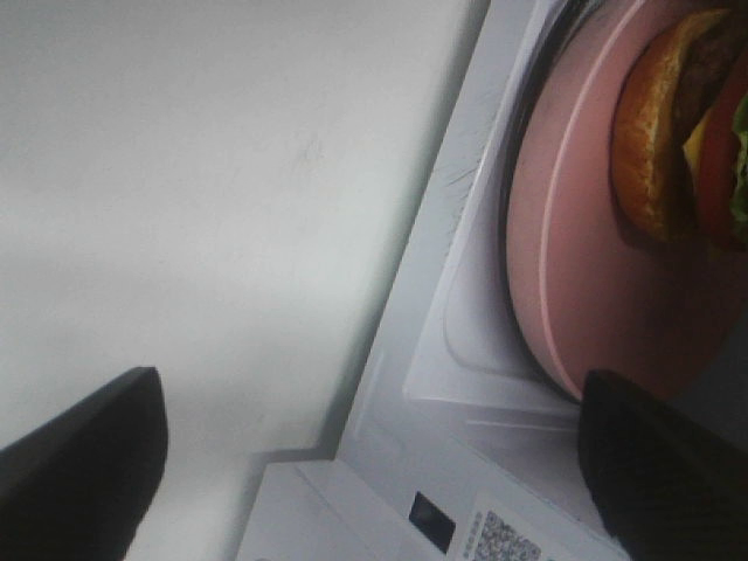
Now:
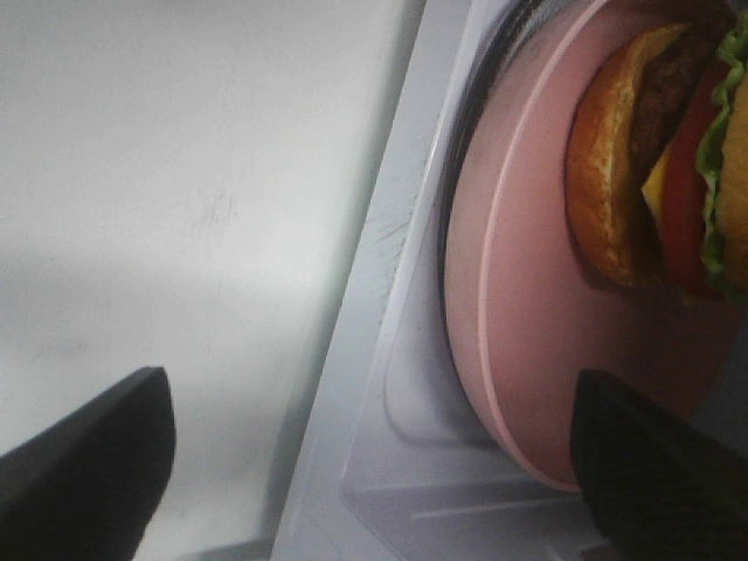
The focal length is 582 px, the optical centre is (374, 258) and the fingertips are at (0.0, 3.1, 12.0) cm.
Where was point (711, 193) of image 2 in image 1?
[743, 150]
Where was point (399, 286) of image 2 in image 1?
[464, 224]
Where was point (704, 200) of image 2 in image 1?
[737, 156]
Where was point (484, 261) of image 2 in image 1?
[548, 200]
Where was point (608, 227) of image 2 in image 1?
[648, 183]
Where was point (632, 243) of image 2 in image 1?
[668, 200]
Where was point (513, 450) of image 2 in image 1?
[563, 376]
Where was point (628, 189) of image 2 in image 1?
[668, 150]
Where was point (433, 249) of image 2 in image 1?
[495, 195]
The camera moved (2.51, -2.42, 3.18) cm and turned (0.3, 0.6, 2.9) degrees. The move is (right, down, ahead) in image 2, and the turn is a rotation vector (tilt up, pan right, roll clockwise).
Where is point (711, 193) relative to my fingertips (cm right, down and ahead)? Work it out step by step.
Match in image 1: (743, 150)
Lens distortion: small
Without the rotation = (743, 150) rotated by (-0.3, -0.6, -2.9) degrees = (728, 136)
Parallax in y = 136 - 193 = -57 px
Pixels from centre = 136 - 258 = -122 px
Depth = (focal length × move down - pixels from centre × move ahead) / parallax = (582 × (-2.42) - (-122) × 3.18) / (-57) = (-1408.44 - (-387.96)) / (-57) = -1020.48 / (-57) = 17.9 cm
Right of the camera ≈ 10.2 cm
Down from the camera ≈ -2.0 cm
Offset = (right, down, depth) - fingertips = (10.2, -2.0, 17.9) - (0.0, 3.1, 12.0) = (10.2, -5.1, 5.9) cm
Between the fingers? no
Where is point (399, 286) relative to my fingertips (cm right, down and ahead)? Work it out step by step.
Match in image 1: (464, 224)
Lens distortion: small
Without the rotation = (464, 224) rotated by (-0.3, -0.6, -2.9) degrees = (456, 223)
Parallax in y = 223 - 286 = -63 px
Pixels from centre = 223 - 258 = -35 px
Depth = (focal length × move down - pixels from centre × move ahead) / parallax = (582 × (-2.42) - (-35) × 3.18) / (-63) = (-1408.44 - (-111.3)) / (-63) = -1297.14 / (-63) = 20.6 cm
Right of the camera = (x - centre x) × depth / focal length = (399 - 374) × 20.6 / 582 = 0.9 cm
Down from the camera = (y - centre y) × depth / focal length = (286 - 258) × 20.6 / 582 = 1.0 cm
Offset = (right, down, depth) - fingertips = (0.9, 1.0, 20.6) - (0.0, 3.1, 12.0) = (0.9, -2.1, 8.6) cm
Between the fingers? no
